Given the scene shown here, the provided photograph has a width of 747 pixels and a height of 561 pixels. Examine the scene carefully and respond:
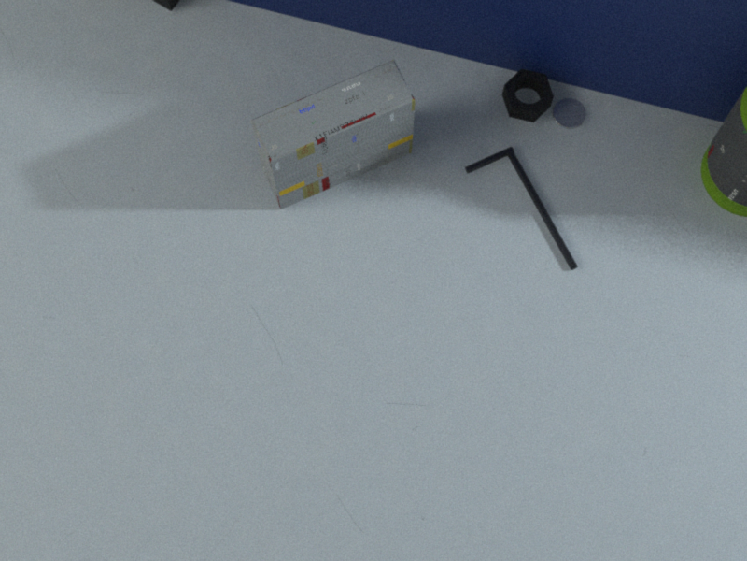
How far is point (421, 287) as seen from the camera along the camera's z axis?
687mm

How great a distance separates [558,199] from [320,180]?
13.8 cm

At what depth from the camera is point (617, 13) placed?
639 mm

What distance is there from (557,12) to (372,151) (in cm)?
12.6

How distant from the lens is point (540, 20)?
2.183 ft

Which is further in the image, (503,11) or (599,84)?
(599,84)

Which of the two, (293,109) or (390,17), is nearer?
(293,109)

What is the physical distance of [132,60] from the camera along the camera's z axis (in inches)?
28.74

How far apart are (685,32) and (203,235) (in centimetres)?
28.7

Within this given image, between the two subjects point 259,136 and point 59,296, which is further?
point 59,296

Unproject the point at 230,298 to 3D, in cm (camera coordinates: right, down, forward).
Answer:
(-8.1, 1.0, 68.5)

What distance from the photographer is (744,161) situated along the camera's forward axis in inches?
25.36

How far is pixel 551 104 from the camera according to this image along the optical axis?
71.6 cm

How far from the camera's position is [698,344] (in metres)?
0.676

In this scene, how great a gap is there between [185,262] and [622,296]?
9.75 inches

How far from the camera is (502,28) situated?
684mm

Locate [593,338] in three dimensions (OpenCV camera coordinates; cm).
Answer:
(12.2, 3.2, 67.7)
